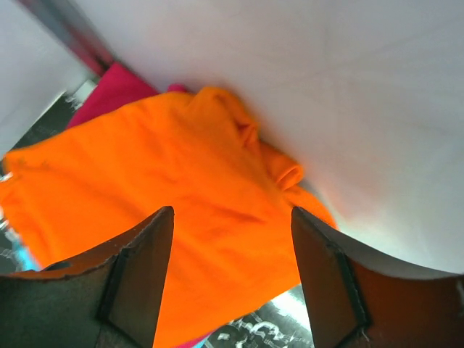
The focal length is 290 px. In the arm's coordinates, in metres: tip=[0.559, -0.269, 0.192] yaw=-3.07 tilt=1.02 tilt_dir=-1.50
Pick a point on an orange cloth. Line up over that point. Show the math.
Orange cloth: pixel (233, 228)
Spot straight below the gripper: (232, 216)
Gap right in the image ≈ 0.000 m
Gap up in the image ≈ -0.009 m
Image right, in the arm's axes = (cos(yaw), sin(yaw)) = (cos(-3.07), sin(-3.07)) = (-0.997, -0.072)
Image up, in the arm's axes = (-sin(yaw), cos(yaw)) = (0.072, -0.997)
Move = gap right × image right + gap up × image up = 0.000 × (-0.997, -0.072) + (-0.009) × (0.072, -0.997) = (-0.001, 0.009) m
New position = tip + move = (0.559, -0.269) + (-0.001, 0.009) = (0.558, -0.260) m
Length of the move = √((-0.001)² + 0.009²) = 0.009 m
Lined up to begin with (within 0.02 m)? 0.009 < 0.02, so yes
